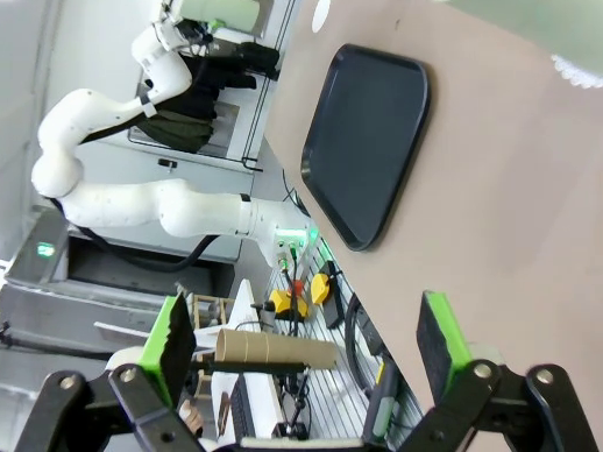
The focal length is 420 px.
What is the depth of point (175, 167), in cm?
445.3
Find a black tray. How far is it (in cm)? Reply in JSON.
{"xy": [368, 125], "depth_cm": 60.8}
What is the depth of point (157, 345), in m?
0.115
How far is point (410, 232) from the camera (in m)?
0.468
